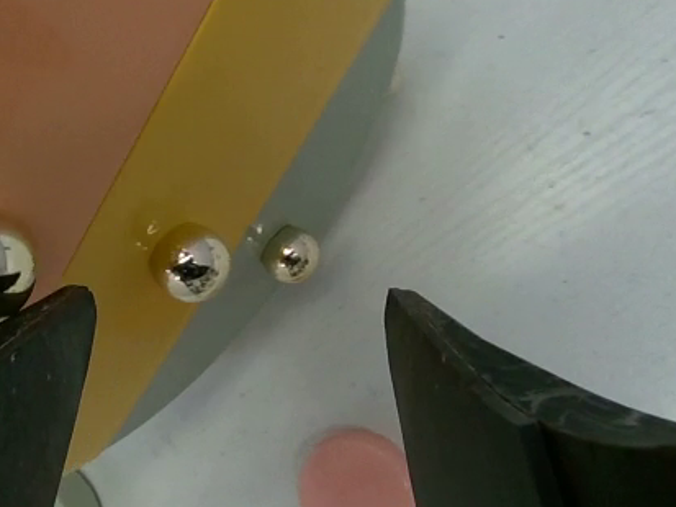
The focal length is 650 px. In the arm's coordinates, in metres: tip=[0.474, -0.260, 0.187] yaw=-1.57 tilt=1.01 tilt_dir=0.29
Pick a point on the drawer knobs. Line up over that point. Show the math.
Drawer knobs: pixel (193, 264)
Going straight down, the gripper lands at: (400, 287)
Offset right in the image ≈ -0.024 m
Offset up in the image ≈ 0.009 m
Image right, in the arm's axes = (cos(yaw), sin(yaw)) = (cos(-1.57), sin(-1.57)) = (0.001, -1.000)
Image up, in the arm's axes = (-sin(yaw), cos(yaw)) = (1.000, 0.001)
Move = offset right * image right + offset up * image up = -0.024 * (0.001, -1.000) + 0.009 * (1.000, 0.001) = (0.009, 0.024) m
Target = tip + move = (0.474, -0.260) + (0.009, 0.024) = (0.483, -0.236) m
Length of the move = sqrt(0.009^2 + 0.024^2) = 0.026 m
Lined up already (within 0.02 m)? 0.026 >= 0.02, so no
